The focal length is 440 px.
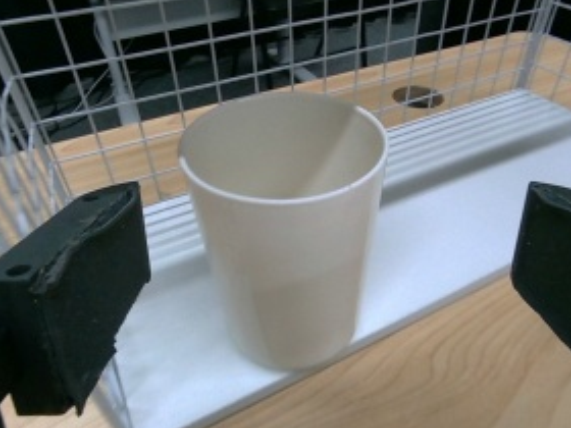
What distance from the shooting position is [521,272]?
0.294 ft

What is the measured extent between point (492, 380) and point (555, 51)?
465 millimetres

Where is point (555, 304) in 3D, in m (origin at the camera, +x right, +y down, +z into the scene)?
(0.051, 0.017, 0.081)

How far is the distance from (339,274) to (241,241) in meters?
0.041

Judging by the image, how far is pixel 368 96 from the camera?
17.21 inches

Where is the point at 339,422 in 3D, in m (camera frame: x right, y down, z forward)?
(0.024, 0.094, 0.196)

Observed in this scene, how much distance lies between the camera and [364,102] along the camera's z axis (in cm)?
42.7

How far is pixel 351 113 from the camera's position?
0.173 metres

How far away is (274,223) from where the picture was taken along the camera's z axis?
140 millimetres

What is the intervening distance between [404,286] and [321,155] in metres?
0.094

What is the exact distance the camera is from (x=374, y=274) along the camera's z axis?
246 mm

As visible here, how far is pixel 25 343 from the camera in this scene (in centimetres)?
6.5

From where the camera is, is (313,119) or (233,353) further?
(233,353)

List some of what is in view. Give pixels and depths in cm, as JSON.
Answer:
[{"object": "beige cup", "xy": [284, 225], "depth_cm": 14.0}]

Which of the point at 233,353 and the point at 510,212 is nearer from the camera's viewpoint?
the point at 233,353

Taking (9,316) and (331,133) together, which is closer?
(9,316)

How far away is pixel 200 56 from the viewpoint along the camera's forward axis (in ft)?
6.246

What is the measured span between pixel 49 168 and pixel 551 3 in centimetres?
40.0
